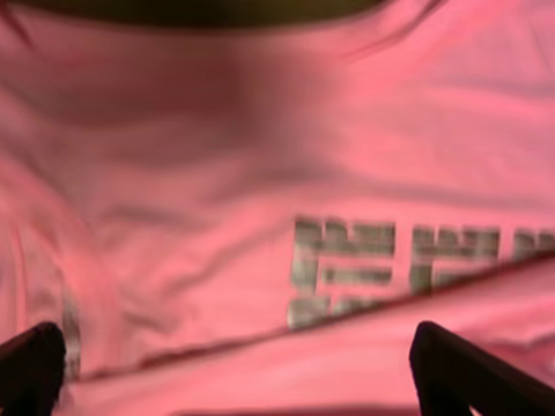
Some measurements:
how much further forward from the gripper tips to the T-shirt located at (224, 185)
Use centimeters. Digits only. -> 11.3
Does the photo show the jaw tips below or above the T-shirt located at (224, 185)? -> below
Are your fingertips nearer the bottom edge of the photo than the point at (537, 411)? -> no
